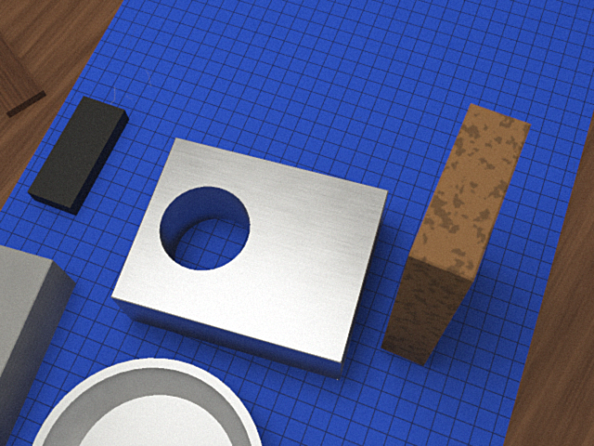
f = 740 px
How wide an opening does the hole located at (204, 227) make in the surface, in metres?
0.043 metres
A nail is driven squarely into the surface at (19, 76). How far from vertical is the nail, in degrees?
0°
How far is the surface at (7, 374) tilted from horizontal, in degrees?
90°
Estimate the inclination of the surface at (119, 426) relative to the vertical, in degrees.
90°
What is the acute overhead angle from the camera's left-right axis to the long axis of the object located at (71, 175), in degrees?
68°
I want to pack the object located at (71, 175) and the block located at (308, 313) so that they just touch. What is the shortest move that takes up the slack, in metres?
0.046 metres
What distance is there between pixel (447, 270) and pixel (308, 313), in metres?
0.104 metres
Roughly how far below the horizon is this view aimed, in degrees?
67°
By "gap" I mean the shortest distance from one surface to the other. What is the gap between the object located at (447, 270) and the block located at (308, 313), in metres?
0.015 metres
